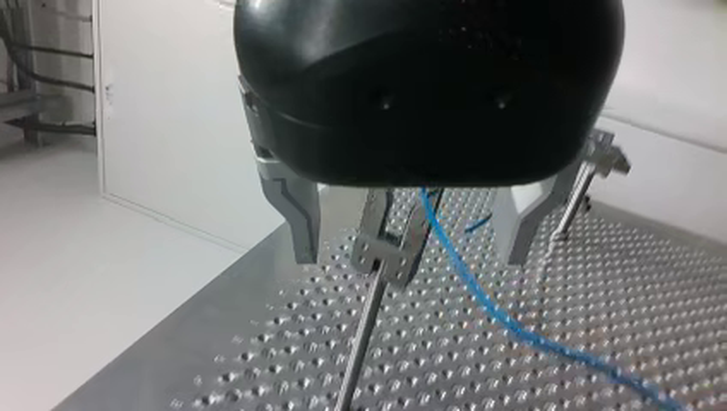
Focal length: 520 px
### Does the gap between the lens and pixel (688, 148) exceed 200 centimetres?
nope

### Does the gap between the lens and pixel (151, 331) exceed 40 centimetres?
nope

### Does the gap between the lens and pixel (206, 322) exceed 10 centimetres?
yep

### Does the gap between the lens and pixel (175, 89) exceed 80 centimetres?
yep

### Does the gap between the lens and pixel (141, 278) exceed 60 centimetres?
yep

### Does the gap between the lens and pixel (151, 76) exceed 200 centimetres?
nope

